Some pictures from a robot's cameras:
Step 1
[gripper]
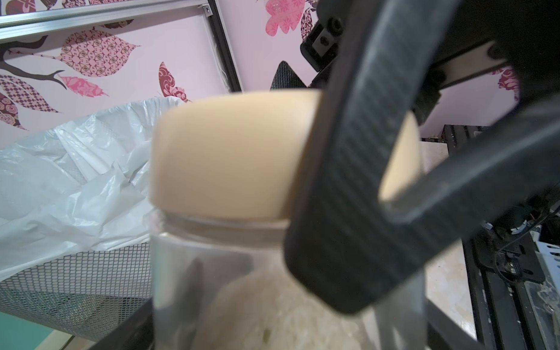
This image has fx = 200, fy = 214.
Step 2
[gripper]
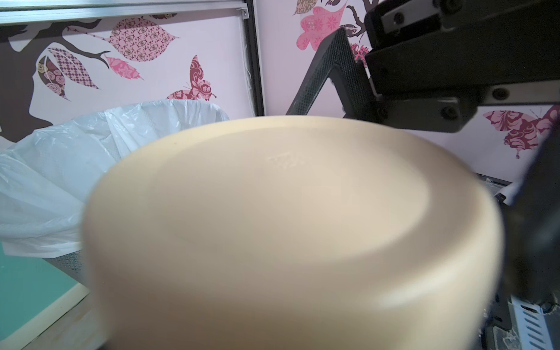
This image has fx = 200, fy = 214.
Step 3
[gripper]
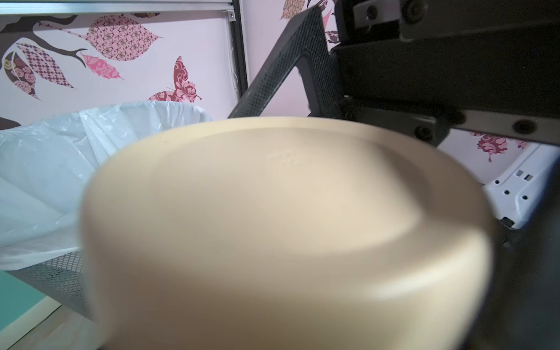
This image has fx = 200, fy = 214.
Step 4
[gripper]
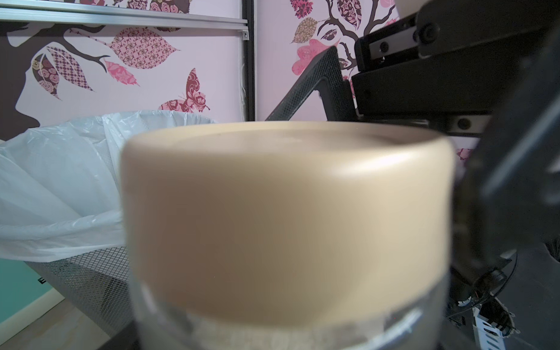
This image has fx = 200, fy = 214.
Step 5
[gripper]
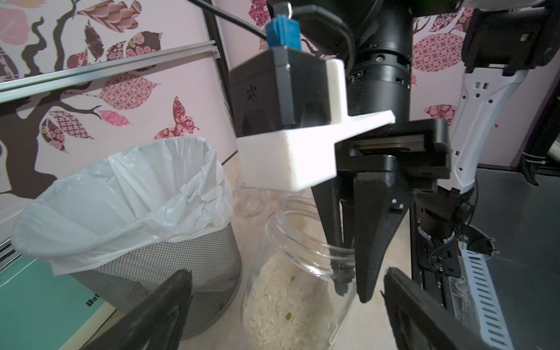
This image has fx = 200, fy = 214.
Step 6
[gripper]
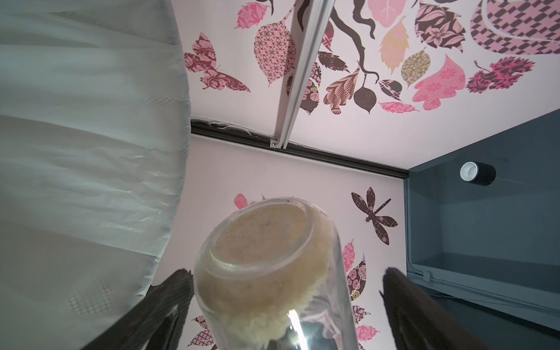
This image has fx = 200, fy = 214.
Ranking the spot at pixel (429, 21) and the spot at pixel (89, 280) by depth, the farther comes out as the spot at pixel (429, 21).
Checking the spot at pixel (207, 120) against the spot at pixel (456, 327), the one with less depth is the spot at pixel (456, 327).
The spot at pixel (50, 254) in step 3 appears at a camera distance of 0.159 meters.
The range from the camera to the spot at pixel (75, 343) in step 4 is 0.327 meters.
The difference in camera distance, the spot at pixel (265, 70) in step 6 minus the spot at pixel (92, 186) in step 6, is 0.273 meters.
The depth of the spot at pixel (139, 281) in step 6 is 0.197 meters.
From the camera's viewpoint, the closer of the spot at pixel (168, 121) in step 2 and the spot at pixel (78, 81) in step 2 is the spot at pixel (168, 121) in step 2.
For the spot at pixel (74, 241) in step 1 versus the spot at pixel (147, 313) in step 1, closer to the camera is the spot at pixel (147, 313) in step 1.
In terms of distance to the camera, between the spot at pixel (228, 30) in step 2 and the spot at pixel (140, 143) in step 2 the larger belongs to the spot at pixel (228, 30) in step 2.
